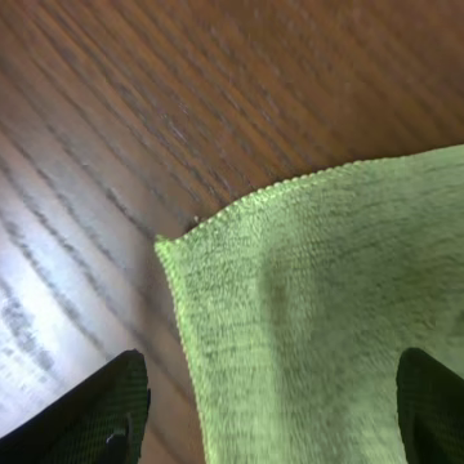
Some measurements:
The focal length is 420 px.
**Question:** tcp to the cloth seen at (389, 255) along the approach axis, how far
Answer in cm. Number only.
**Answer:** 5.3

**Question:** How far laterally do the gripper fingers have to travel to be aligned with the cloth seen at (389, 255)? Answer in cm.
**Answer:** 4.1 to the right

